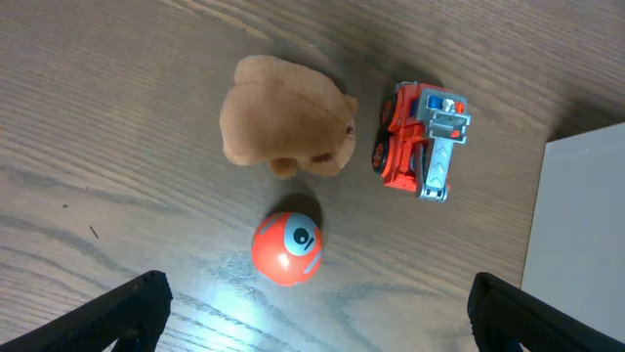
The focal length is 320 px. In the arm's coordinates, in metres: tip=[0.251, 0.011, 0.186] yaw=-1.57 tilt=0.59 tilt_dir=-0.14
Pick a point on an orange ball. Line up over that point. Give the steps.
Orange ball: at (288, 247)
Where the gripper would land: (295, 246)
Gap right in the picture ≈ -0.005 m
Gap up in the picture ≈ -0.002 m
Picture right, in the arm's axes = (cos(yaw), sin(yaw)) = (cos(-1.57), sin(-1.57)) = (0.001, -1.000)
Picture up, in the arm's axes = (-sin(yaw), cos(yaw)) = (1.000, 0.001)
Move = gap right · picture right + gap up · picture up = -0.005 · (0.001, -1.000) + (-0.002) · (1.000, 0.001) = (-0.002, 0.005) m
Goal = tip + move = (0.251, 0.011) + (-0.002, 0.005) = (0.249, 0.016) m
Length of the move = √((-0.002)² + 0.005²) = 0.005 m
Lined up before moving (within 0.02 m)? 0.005 < 0.02, so yes
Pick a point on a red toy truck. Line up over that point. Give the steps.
Red toy truck: at (420, 140)
Where the gripper would land: (295, 246)
Gap right in the picture ≈ 0.093 m
Gap up in the picture ≈ 0.080 m
Picture right, in the arm's axes = (cos(yaw), sin(yaw)) = (cos(-1.57), sin(-1.57)) = (0.001, -1.000)
Picture up, in the arm's axes = (-sin(yaw), cos(yaw)) = (1.000, 0.001)
Move = gap right · picture right + gap up · picture up = 0.093 · (0.001, -1.000) + 0.080 · (1.000, 0.001) = (0.080, -0.093) m
Goal = tip + move = (0.251, 0.011) + (0.080, -0.093) = (0.331, -0.082) m
Length of the move = √(0.080² + (-0.093)²) = 0.123 m
Lined up before moving (within 0.02 m)? 0.123 ≥ 0.02, so no
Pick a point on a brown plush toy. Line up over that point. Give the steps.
Brown plush toy: at (288, 127)
Where the gripper would land: (295, 246)
Gap right in the picture ≈ -0.007 m
Gap up in the picture ≈ 0.081 m
Picture right, in the arm's axes = (cos(yaw), sin(yaw)) = (cos(-1.57), sin(-1.57)) = (0.001, -1.000)
Picture up, in the arm's axes = (-sin(yaw), cos(yaw)) = (1.000, 0.001)
Move = gap right · picture right + gap up · picture up = -0.007 · (0.001, -1.000) + 0.081 · (1.000, 0.001) = (0.081, 0.007) m
Goal = tip + move = (0.251, 0.011) + (0.081, 0.007) = (0.332, 0.018) m
Length of the move = √(0.081² + 0.007²) = 0.081 m
Lined up before moving (within 0.02 m)? 0.081 ≥ 0.02, so no
